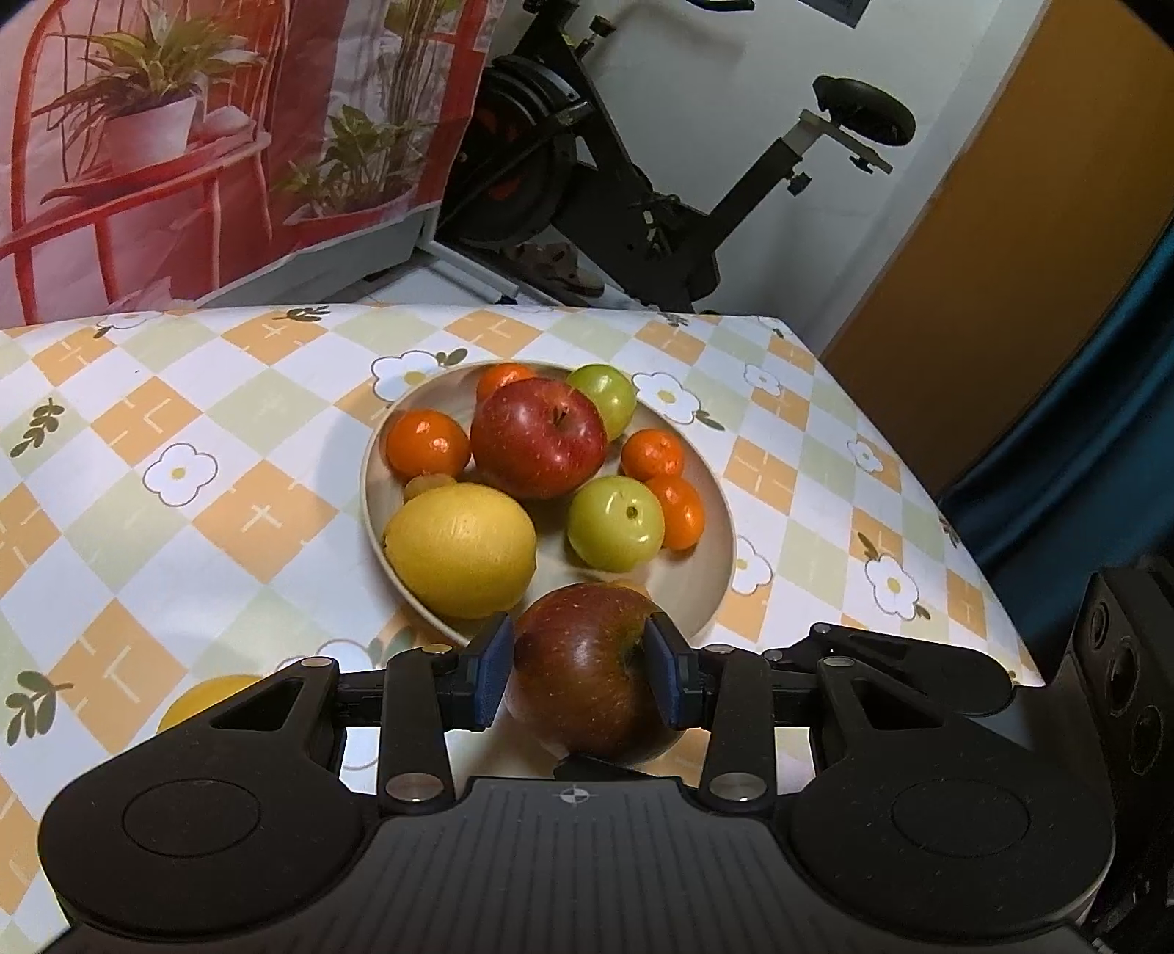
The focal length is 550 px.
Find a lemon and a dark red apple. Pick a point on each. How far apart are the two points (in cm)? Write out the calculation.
Lemon: pixel (462, 544), depth: about 21.1 cm
Dark red apple: pixel (536, 435), depth: about 25.0 cm
Difference across the image: about 5.3 cm
Depth difference = 25.0 - 21.1 = 3.9 cm
Distance = sqrt(difference across the image^2 + depth difference^2) = sqrt(5.3^2 + 3.9^2) = 6.6 cm
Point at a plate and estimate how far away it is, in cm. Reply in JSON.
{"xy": [687, 584], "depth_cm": 28.8}
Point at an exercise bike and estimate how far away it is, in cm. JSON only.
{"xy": [519, 180], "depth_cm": 111.9}
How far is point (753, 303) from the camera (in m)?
1.364
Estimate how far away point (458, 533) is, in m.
0.212
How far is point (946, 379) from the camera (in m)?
0.700
